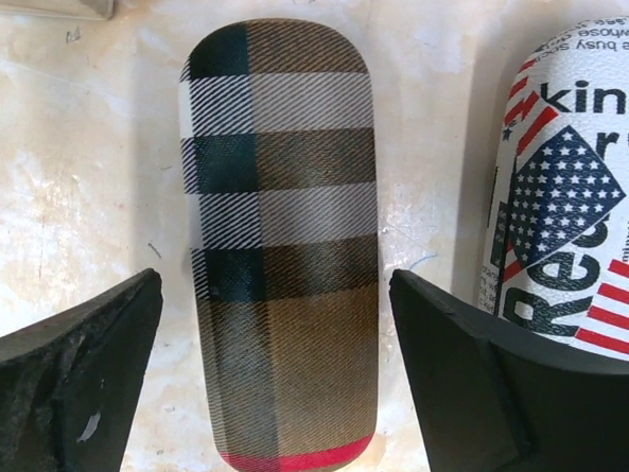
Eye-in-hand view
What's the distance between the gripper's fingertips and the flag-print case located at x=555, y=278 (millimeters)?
89
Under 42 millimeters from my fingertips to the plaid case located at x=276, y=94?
no
